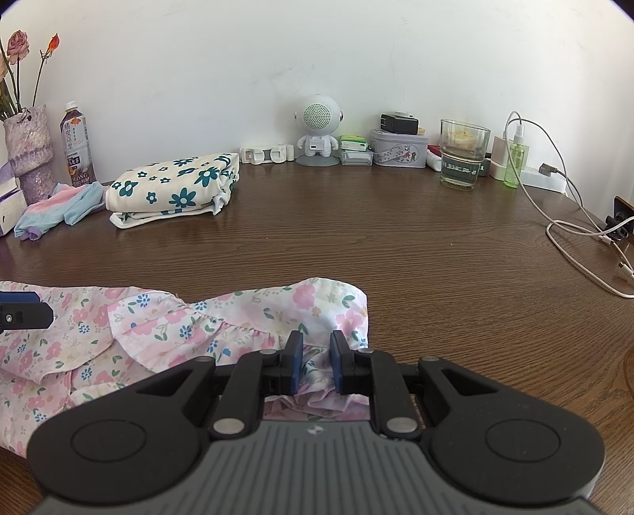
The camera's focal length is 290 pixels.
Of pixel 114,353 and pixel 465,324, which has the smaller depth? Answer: pixel 114,353
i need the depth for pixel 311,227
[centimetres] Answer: 30.8 cm
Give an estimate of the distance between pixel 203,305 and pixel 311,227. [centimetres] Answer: 15.7 cm
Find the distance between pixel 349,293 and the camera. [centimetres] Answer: 16.3 cm
